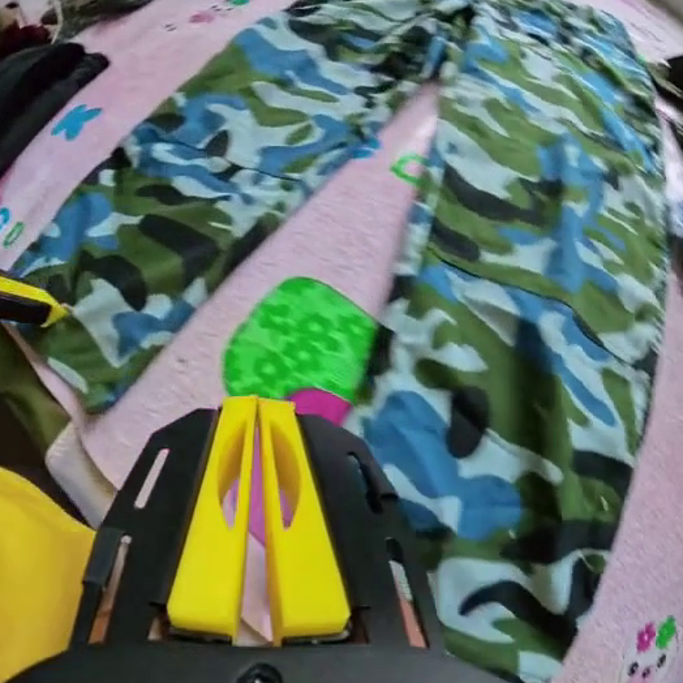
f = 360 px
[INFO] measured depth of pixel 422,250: 12.3 in
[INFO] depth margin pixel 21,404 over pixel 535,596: 2.1 in
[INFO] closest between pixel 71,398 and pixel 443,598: pixel 443,598
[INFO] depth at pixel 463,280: 12.1 in
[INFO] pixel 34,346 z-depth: 11.4 in
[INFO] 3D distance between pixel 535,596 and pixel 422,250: 11.5 in
